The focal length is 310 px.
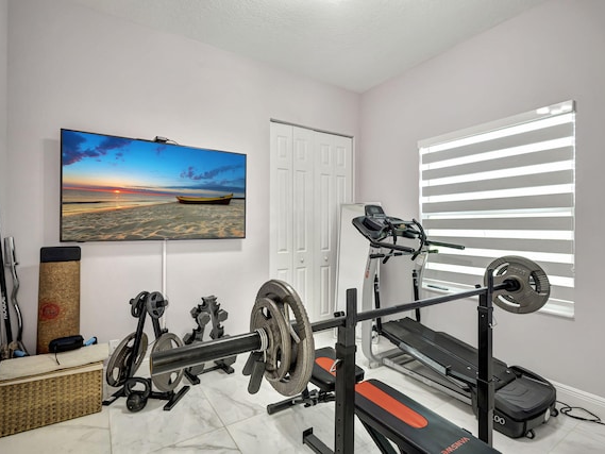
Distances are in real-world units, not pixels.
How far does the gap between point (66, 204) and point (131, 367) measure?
1.40 meters

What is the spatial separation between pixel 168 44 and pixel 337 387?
132 inches

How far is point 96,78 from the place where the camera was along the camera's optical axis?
272 cm

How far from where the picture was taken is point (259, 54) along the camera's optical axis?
342 cm

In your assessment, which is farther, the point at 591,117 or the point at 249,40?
the point at 249,40

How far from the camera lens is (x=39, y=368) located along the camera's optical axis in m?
2.08

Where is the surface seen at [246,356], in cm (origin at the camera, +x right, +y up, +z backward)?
(-60, -138, -334)

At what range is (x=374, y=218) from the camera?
2.86m

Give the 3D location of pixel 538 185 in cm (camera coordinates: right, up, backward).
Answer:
(199, 35, -263)

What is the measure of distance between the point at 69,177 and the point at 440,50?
3728 millimetres

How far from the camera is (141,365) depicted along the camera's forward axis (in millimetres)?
2905

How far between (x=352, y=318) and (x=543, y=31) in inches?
120

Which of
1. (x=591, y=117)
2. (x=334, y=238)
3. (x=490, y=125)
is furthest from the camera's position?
(x=334, y=238)

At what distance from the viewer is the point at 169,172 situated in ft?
9.78

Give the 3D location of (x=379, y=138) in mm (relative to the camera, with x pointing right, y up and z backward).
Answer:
(1007, 1160, -4111)

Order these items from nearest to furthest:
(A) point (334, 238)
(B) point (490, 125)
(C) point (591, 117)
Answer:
(C) point (591, 117)
(B) point (490, 125)
(A) point (334, 238)

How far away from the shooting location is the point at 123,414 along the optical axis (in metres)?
2.23

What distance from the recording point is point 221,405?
2361 millimetres

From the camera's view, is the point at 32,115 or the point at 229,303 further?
the point at 229,303

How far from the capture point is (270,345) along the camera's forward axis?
945 millimetres

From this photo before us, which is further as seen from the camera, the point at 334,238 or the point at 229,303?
the point at 334,238

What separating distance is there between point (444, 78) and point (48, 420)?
4.48 meters

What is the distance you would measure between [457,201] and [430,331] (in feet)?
4.39
